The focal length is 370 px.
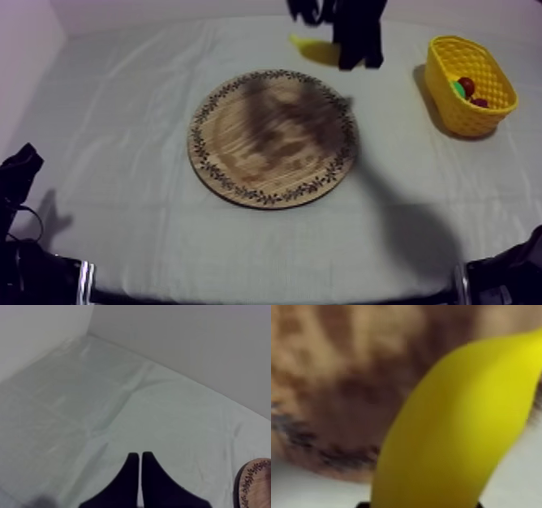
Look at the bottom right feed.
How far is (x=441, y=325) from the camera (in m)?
0.257

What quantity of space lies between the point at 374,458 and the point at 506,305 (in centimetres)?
14.8

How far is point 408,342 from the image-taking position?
25.8cm

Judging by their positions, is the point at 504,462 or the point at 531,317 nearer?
the point at 531,317

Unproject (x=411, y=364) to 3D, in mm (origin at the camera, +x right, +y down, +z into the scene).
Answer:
(3, -30, 262)

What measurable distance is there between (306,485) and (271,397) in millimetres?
75

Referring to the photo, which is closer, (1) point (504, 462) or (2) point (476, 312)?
(2) point (476, 312)

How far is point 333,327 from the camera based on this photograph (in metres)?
0.253

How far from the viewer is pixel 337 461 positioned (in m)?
0.268

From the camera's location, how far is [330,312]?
0.821 ft

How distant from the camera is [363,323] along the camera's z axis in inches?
9.97

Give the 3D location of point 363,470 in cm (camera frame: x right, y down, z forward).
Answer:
(-3.2, 4.7, 26.9)

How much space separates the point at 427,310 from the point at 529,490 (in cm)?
17.0

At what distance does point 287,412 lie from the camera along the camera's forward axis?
259 millimetres

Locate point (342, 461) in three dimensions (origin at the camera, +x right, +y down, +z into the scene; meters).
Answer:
(-0.048, 0.040, 0.268)

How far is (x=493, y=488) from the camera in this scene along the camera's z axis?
291mm

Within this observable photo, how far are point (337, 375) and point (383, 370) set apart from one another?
33 mm

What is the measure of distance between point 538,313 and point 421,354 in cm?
9.2

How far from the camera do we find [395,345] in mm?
259

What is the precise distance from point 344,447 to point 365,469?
0.075 feet

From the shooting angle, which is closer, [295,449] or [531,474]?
[295,449]
